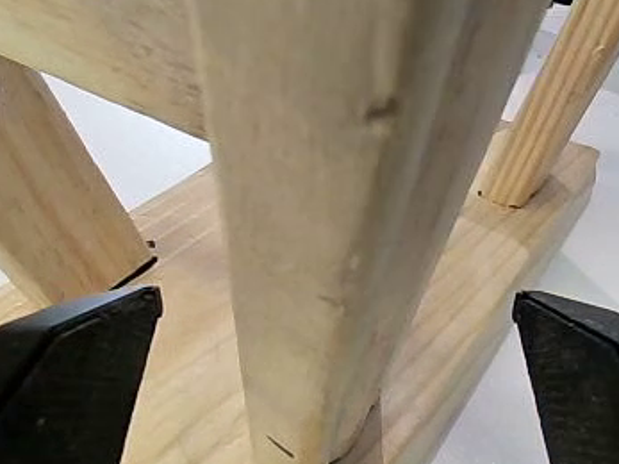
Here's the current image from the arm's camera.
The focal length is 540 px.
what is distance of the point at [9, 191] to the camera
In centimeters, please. 16.1 centimeters
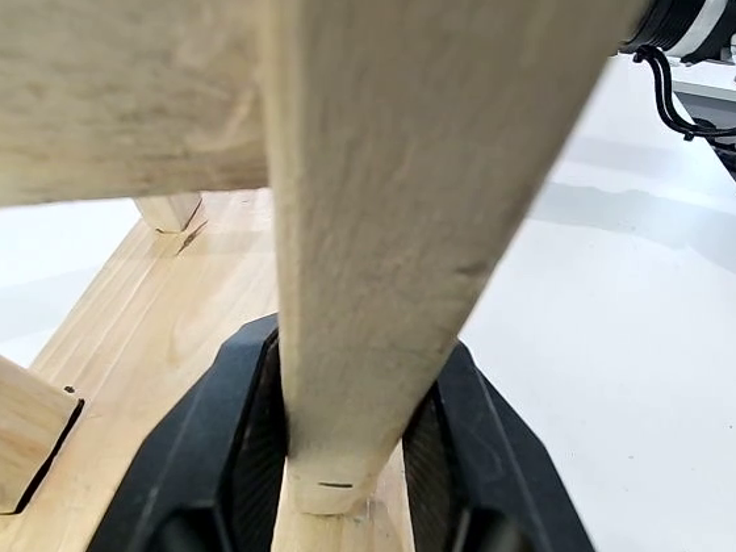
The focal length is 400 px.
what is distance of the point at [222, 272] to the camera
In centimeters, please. 22.1 centimeters
